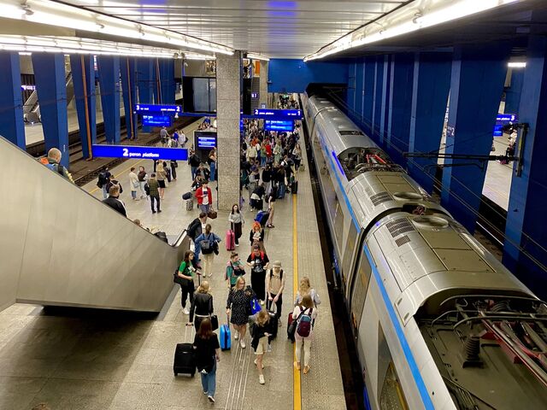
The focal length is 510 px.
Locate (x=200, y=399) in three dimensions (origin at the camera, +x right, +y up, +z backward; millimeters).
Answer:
(-929, -2473, -6527)

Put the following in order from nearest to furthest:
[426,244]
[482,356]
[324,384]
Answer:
[482,356] → [426,244] → [324,384]

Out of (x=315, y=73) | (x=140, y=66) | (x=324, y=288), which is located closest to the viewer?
(x=324, y=288)

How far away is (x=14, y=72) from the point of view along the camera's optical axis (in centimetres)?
1496

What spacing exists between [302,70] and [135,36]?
18.3 m

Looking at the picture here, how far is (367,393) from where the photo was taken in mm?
5926

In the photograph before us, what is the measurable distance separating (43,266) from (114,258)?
7.18 feet

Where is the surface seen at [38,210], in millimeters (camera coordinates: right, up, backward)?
(-2118, -50, -4617)

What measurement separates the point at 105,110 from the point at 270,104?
50.0ft

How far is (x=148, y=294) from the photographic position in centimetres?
876

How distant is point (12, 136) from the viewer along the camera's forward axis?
15.2 m

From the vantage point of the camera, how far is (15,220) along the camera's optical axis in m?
4.25

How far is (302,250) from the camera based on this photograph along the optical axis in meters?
12.4

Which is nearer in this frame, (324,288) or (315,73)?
(324,288)

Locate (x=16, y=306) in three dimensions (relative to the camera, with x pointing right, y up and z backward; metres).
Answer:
(-4.50, -1.77, -8.99)

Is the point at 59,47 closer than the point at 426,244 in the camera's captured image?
No

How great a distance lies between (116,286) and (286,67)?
19.0m

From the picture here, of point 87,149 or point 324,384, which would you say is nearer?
point 324,384

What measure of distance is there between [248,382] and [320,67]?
20.2 m

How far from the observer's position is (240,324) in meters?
7.49

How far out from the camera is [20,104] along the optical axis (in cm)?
1517

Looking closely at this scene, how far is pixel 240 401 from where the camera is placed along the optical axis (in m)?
6.54

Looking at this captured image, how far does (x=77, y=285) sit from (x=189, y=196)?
31.2 feet
